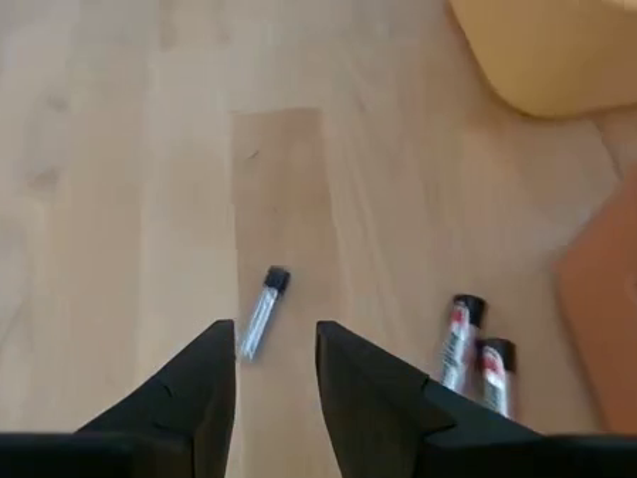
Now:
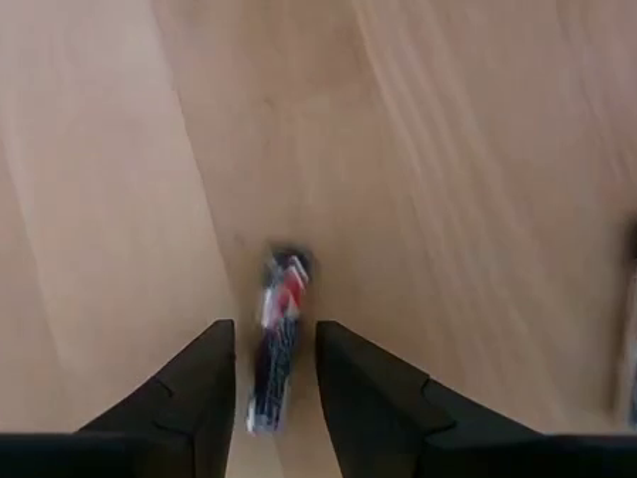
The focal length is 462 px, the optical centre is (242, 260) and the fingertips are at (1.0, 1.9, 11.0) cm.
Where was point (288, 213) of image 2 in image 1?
[276, 256]
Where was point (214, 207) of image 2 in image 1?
[239, 247]
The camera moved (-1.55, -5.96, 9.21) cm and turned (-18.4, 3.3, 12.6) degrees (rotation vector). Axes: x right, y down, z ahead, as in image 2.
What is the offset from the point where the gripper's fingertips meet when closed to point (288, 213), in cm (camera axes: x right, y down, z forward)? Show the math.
Match in image 1: (276, 256)
Lens distortion: small
With the camera's turn undone = (276, 256) rotated by (18.4, -3.3, -12.6) degrees = (232, 98)
Disparity in y = 98 - 213 = -115 px
Pixels from centre = 98 - 260 = -162 px
Depth = (focal length · move down - pixels from centre · move ahead) / disparity = (462 · (-5.96) - (-162) · 9.21) / (-115) = (-2753.52 - (-1492.02)) / (-115) = -1261.5 / (-115) = 11.0 cm
Right of the camera = (x - centre x) · depth / focal length = (288 - 242) · 11.0 / 462 = 1.1 cm
Down from the camera = (y - centre y) · depth / focal length = (213 - 260) · 11.0 / 462 = -1.1 cm
From the fingertips = (right, down, depth) - fingertips = (1.1, -1.1, 11.0) - (1.0, 1.9, 11.0) = (0.1, -3.0, 0.0) cm
Between the fingers? no
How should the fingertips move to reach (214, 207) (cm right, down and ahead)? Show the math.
Match in image 1: (239, 247)
Lens distortion: small
With the camera's turn undone = (239, 247) rotated by (18.4, -3.3, -12.6) degrees = (191, 97)
Disparity in y = 97 - 207 = -110 px
Pixels from centre = 97 - 260 = -163 px
Depth = (focal length · move down - pixels from centre · move ahead) / disparity = (462 · (-5.96) - (-163) · 9.21) / (-110) = (-2753.52 - (-1501.23)) / (-110) = -1252.29 / (-110) = 11.4 cm
Right of the camera = (x - centre x) · depth / focal length = (214 - 242) · 11.4 / 462 = -0.7 cm
Down from the camera = (y - centre y) · depth / focal length = (207 - 260) · 11.4 / 462 = -1.3 cm
From the fingertips = (right, down, depth) - fingertips = (-0.7, -1.3, 11.4) - (1.0, 1.9, 11.0) = (-1.7, -3.2, 0.4) cm
Between the fingers? no
